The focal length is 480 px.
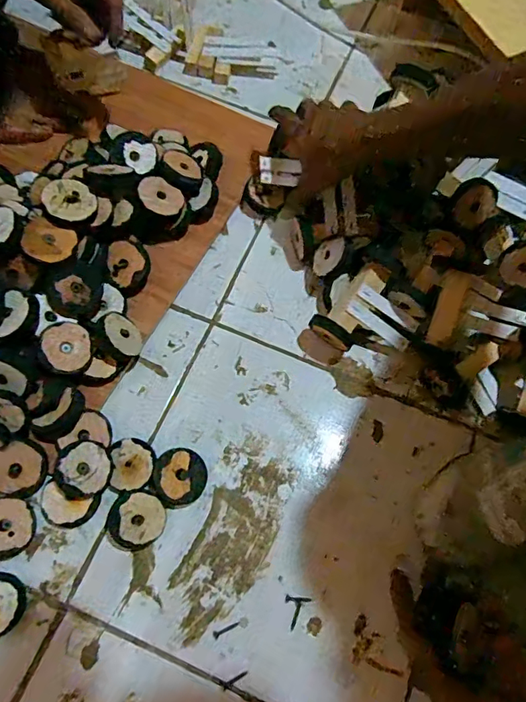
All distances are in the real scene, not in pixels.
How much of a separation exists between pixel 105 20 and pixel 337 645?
2.102 ft

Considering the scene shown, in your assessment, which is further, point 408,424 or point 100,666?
point 408,424

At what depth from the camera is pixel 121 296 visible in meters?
0.504

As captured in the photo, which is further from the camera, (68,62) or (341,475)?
(68,62)

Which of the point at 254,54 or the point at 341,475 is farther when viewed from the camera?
the point at 254,54

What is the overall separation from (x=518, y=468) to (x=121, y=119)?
0.605 meters

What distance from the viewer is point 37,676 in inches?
15.87

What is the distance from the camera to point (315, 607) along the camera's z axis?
0.437m

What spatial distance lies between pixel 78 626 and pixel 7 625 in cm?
5.8

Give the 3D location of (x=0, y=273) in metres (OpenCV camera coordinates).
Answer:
(-0.245, -0.072, 0.450)

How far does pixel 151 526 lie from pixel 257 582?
110 millimetres

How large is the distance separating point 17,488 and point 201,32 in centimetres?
62.3

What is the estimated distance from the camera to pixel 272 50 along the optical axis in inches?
26.51

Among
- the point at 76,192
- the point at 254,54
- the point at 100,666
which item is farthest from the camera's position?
the point at 254,54

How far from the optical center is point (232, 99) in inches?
25.50

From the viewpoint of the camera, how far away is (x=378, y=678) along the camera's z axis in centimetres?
41.7

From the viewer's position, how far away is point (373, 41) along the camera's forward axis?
681 mm

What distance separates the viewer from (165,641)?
41.8cm

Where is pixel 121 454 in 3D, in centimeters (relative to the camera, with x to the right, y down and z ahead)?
(-13.6, 9.9, 46.1)

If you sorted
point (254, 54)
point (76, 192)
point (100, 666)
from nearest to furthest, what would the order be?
point (100, 666), point (76, 192), point (254, 54)

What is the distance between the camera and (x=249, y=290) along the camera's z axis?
55.0 centimetres

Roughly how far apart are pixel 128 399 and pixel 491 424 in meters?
0.377

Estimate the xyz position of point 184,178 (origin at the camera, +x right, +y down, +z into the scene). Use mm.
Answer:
(-87, -191, 534)
